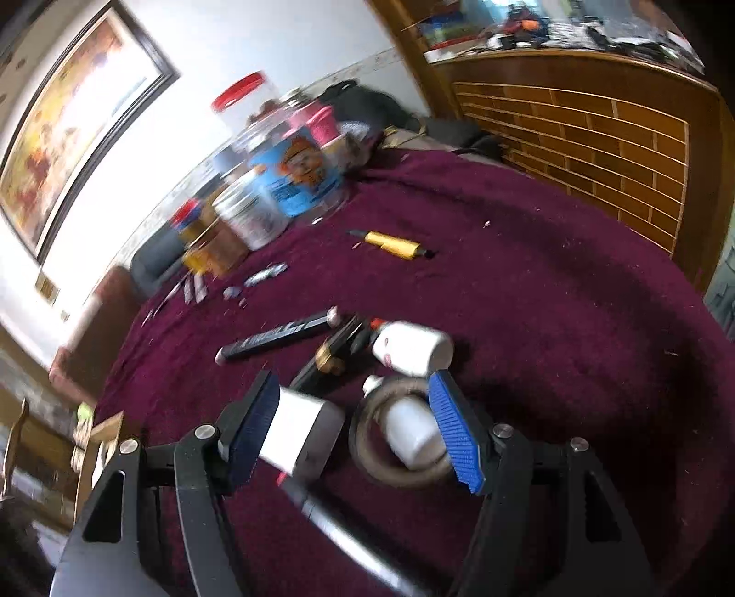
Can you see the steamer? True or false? False
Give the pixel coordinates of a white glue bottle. (x=408, y=349)
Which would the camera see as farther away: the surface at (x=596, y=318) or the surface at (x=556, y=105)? surface at (x=556, y=105)
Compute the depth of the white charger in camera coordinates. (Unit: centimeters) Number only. 14.4
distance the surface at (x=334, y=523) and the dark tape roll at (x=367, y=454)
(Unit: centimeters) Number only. 4.7
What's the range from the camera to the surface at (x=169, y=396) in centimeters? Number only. 29.7
